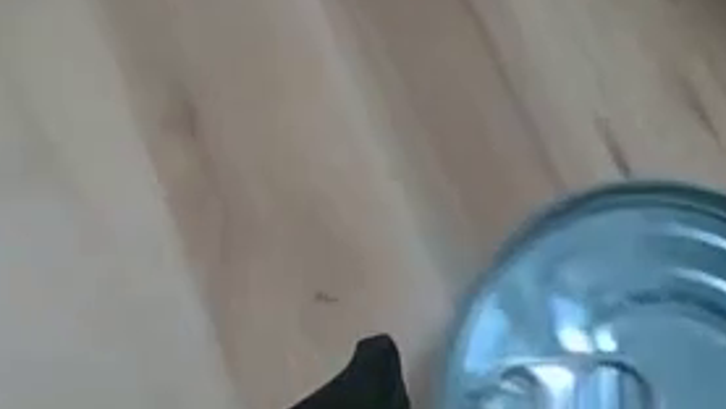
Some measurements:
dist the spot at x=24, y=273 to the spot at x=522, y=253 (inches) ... 3.5
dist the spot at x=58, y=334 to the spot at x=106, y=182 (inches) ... 1.2
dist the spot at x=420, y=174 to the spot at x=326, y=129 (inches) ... 0.9
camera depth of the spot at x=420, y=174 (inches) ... 7.2
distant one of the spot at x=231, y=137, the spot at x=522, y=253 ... spot at x=231, y=137
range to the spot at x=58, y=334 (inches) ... 6.4
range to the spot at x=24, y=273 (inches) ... 6.6
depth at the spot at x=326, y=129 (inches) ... 7.3
